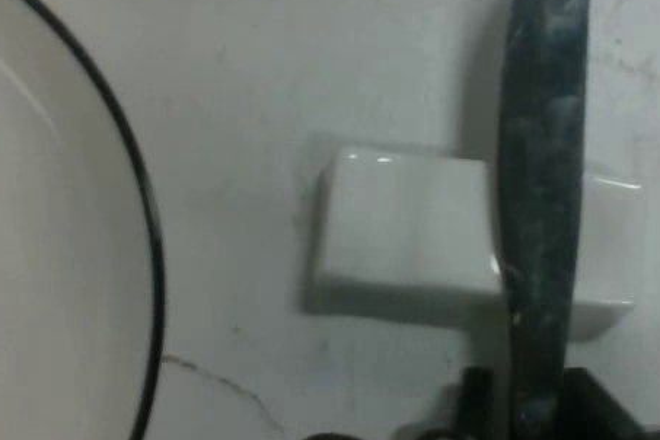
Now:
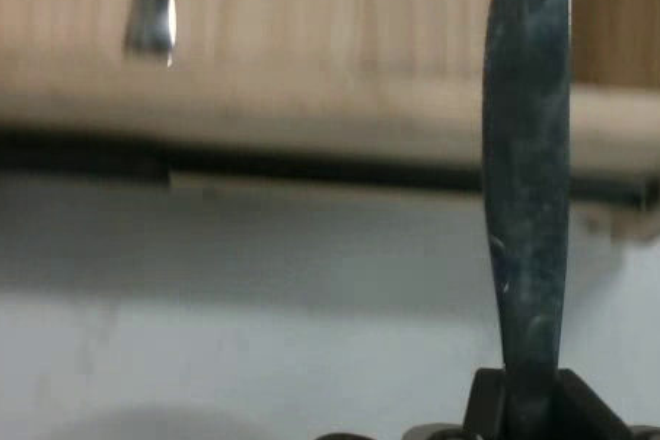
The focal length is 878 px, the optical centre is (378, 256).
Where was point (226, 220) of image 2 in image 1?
out of view
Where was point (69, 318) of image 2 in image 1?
out of view
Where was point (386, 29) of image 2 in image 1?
out of view
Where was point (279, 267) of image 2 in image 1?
out of view
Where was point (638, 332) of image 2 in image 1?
out of view
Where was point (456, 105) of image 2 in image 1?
out of view
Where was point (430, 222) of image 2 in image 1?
out of view
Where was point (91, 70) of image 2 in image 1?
out of view
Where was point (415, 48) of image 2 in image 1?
out of view
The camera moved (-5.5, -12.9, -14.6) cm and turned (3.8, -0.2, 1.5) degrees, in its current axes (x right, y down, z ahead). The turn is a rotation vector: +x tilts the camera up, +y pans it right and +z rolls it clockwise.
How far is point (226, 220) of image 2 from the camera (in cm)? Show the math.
In image 1: out of view, so can't triangulate
Depth by eye ≈ 37.8 cm
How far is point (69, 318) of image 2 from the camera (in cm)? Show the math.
In image 1: out of view, so can't triangulate
Depth by eye ≈ 36.6 cm
